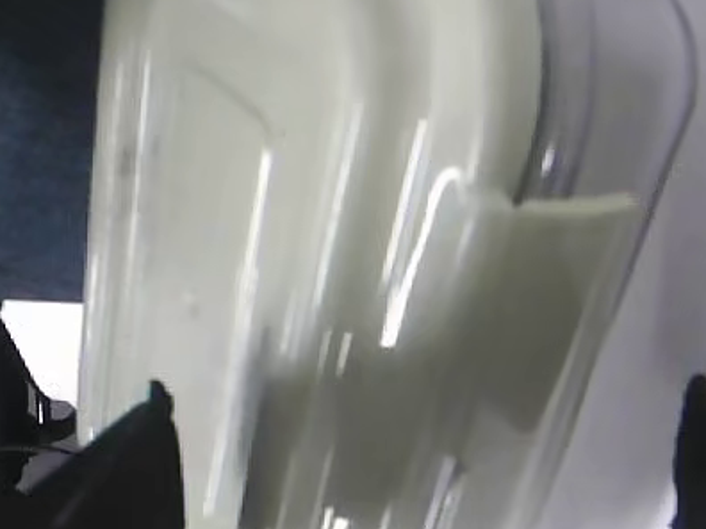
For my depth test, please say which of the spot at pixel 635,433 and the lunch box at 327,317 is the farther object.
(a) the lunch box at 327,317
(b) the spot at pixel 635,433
(b) the spot at pixel 635,433
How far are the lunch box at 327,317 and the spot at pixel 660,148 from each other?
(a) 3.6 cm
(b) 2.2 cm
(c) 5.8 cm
(c) 5.8 cm
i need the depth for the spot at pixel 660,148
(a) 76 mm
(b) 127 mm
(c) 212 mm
(b) 127 mm
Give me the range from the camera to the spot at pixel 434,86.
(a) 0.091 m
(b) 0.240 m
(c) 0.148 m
(a) 0.091 m
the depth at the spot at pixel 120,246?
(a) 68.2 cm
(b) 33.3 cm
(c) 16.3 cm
(c) 16.3 cm
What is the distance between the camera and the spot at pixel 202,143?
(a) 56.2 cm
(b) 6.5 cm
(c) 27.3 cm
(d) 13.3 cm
(d) 13.3 cm
